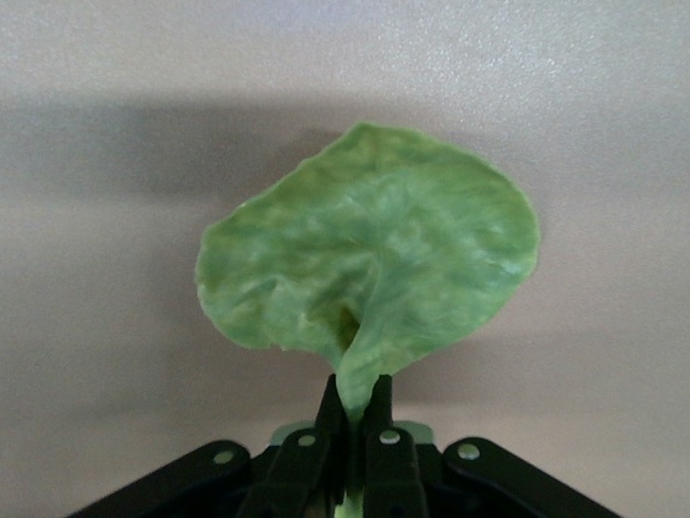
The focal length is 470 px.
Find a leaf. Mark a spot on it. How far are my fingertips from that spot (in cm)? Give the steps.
Where the fingertips would meet: at (360, 398), depth ≈ 16.4 cm
Leaf: at (386, 248), depth ≈ 13.8 cm
Forward = object depth - fingertip depth = 13.8 - 16.4 = -2.6 cm
Right of the fingertips ≈ 0.9 cm
Down from the fingertips ≈ -5.3 cm
Straight-line distance = √(forward² + right² + down²) = √((-2.6)² + 0.9² + (-5.3)²) = 6.0 cm
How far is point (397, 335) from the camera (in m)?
0.141
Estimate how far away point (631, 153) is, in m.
0.155
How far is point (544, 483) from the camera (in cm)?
9.8
